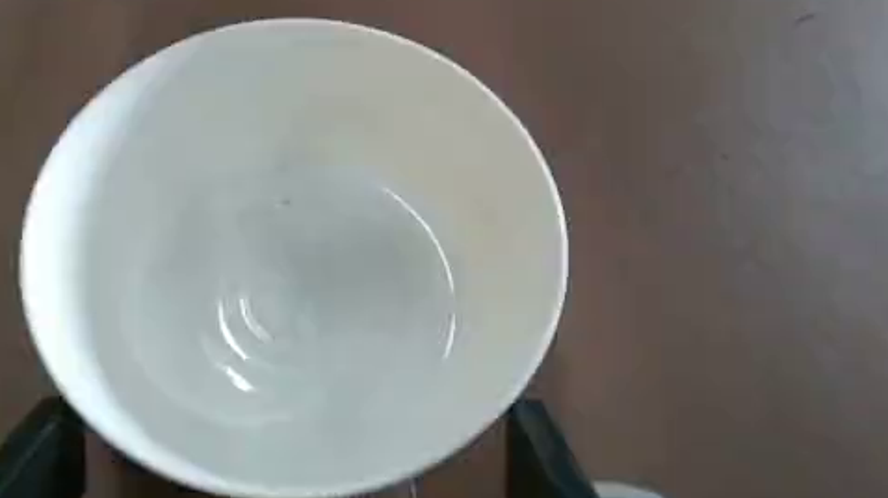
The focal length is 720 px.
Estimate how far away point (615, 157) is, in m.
0.222
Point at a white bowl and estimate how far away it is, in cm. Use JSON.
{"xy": [294, 238], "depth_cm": 17.8}
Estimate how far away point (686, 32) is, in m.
0.249
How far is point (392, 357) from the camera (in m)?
0.165
